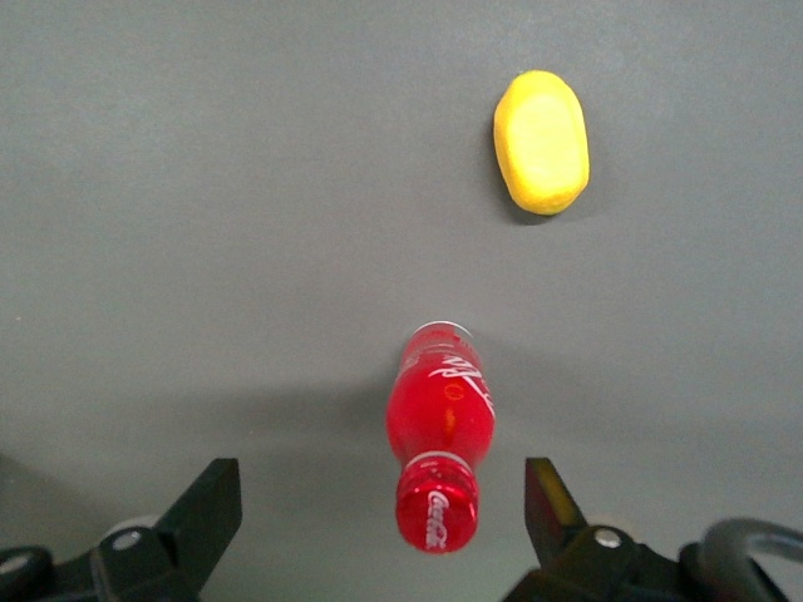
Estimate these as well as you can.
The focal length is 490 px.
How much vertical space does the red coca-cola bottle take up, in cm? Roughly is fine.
20

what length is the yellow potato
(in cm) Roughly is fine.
8

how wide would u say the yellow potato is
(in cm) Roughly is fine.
5

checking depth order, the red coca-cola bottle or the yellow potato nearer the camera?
red coca-cola bottle

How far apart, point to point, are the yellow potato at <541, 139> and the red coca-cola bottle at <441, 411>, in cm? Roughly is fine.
17

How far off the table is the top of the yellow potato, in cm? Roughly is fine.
4

